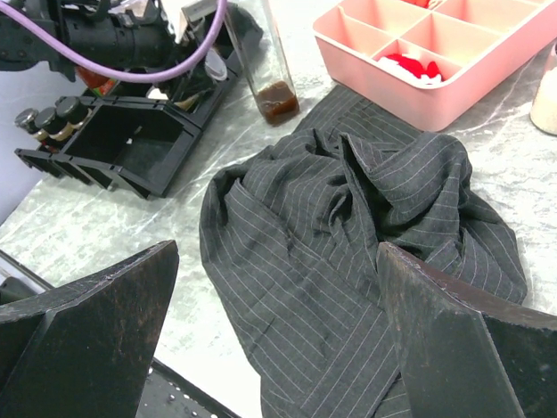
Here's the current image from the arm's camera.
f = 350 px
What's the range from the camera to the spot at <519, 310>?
The spot at <519, 310> lies at roughly 7.6 centimeters from the camera.
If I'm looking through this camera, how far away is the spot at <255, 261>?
The estimated depth of the spot at <255, 261> from the camera is 37.4 centimeters.
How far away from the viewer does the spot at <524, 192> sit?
The distance between the camera and the spot at <524, 192> comes out to 34.8 centimeters.
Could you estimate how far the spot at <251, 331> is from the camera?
Seen from the camera, the spot at <251, 331> lies at a depth of 33.3 centimeters.
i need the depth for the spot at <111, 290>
The z-distance from the camera to the spot at <111, 290> is 9.8 centimeters.
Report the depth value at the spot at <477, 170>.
In this image, the depth of the spot at <477, 170> is roughly 37.8 centimeters.
